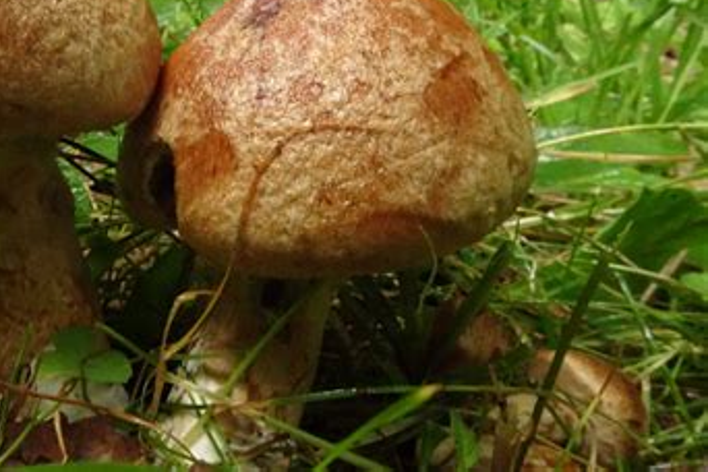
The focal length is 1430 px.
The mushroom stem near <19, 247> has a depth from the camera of 307 mm.
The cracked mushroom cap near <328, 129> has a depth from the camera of 263 mm.
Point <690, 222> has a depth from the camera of 323 mm.
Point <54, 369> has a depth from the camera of 290 mm.
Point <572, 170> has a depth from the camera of 354 mm.
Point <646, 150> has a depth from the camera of 372 mm.
